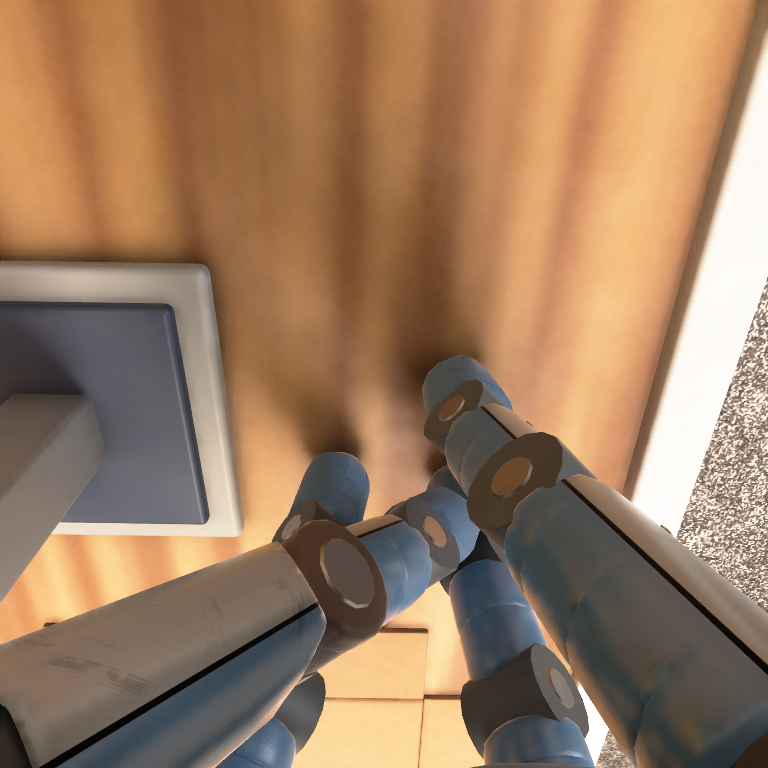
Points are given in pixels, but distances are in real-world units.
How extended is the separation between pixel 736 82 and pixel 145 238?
6.22 inches

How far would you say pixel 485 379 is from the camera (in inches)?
5.92

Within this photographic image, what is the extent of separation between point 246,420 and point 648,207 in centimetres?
13.6

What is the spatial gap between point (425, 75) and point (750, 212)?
0.090m

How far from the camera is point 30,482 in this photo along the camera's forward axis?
0.467 ft

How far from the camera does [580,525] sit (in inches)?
3.19

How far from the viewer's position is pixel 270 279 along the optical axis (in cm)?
16.5

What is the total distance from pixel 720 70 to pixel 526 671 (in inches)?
5.92

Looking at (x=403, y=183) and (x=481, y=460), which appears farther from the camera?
(x=403, y=183)

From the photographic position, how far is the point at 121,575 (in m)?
0.224

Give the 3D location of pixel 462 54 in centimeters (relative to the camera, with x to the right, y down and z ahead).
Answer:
(1.9, -8.0, 13.8)

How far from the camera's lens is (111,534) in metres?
0.204

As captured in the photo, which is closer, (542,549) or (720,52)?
(542,549)

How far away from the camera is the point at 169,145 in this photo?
0.148m

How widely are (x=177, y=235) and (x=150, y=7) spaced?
0.053 m

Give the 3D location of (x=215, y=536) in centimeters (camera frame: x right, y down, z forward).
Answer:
(-6.0, 5.4, 20.4)

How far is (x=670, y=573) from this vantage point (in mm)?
68

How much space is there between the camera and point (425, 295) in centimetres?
16.7

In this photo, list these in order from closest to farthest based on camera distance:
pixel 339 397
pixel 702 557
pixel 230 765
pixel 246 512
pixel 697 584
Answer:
pixel 697 584, pixel 230 765, pixel 339 397, pixel 246 512, pixel 702 557

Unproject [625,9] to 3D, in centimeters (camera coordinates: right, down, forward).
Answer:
(5.6, -8.7, 13.3)

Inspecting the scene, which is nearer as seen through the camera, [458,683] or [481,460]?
[481,460]

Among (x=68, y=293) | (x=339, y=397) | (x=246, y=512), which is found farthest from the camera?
(x=246, y=512)

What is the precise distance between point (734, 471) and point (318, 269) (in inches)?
54.28
